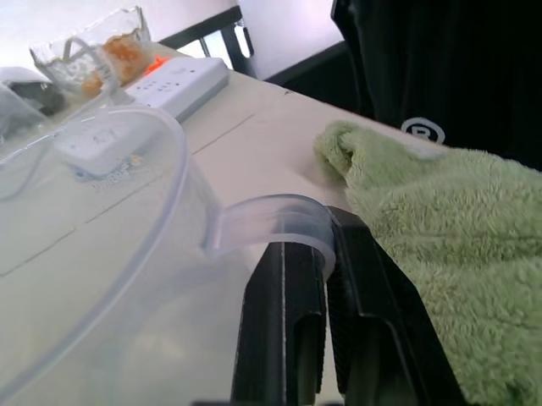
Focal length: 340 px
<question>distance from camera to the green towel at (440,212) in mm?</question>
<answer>129 millimeters</answer>
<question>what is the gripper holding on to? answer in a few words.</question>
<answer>the clear container's handle</answer>
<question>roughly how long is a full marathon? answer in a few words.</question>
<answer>about 42 kilometres</answer>
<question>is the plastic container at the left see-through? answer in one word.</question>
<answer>yes</answer>
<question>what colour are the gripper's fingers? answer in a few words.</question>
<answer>they're black</answer>
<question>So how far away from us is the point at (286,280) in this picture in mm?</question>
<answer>65 millimeters</answer>
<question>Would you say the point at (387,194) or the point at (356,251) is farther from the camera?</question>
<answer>The point at (387,194)</answer>
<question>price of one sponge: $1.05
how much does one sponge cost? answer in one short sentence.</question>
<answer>one sponge costs $1.05.</answer>
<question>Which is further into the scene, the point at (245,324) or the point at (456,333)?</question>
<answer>The point at (456,333)</answer>
